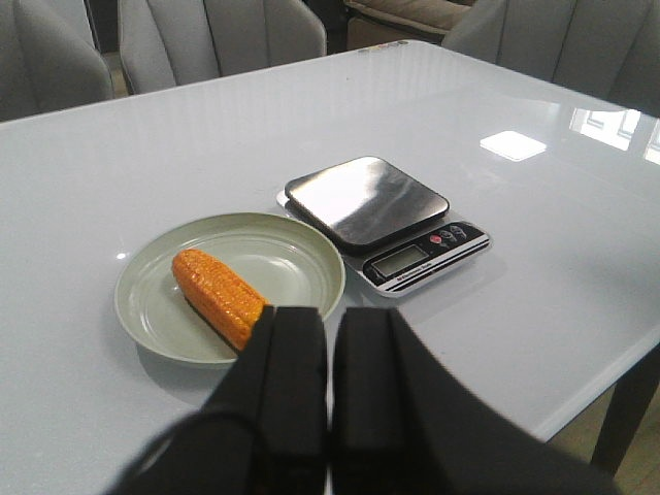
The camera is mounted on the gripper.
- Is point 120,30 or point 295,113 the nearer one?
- That's point 295,113.
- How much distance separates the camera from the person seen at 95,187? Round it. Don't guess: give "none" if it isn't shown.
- none
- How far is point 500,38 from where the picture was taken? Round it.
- The camera is 112 centimetres from point 500,38.
